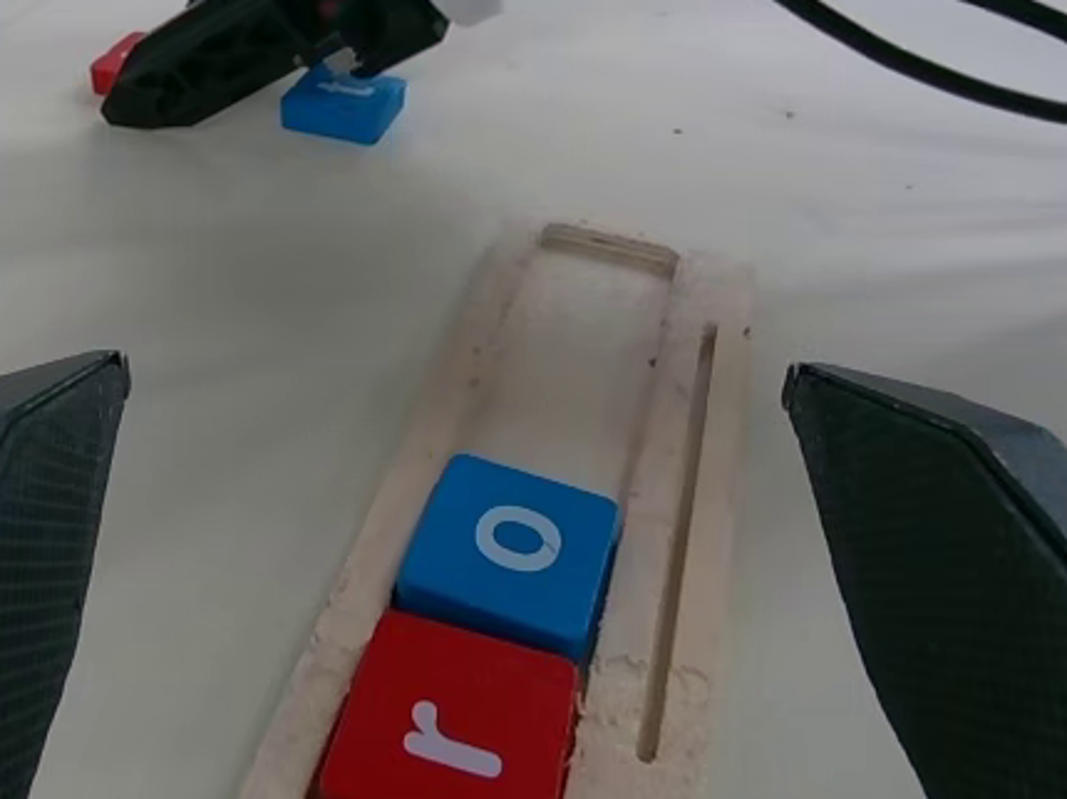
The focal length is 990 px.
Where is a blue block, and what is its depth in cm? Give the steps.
Position in the image: (346, 102)
Edge pixels: (287, 92), (398, 116)
Apparent size = sqrt((398 - 287)^2 + (116 - 92)^2) = 114 px
Real size: about 3.2 cm
Depth = focal length * real size / apparent size = 990 * 3.2 / 114 = 27.8 cm
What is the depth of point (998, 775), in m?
0.068
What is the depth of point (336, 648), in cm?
13.8
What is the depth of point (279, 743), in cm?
12.6
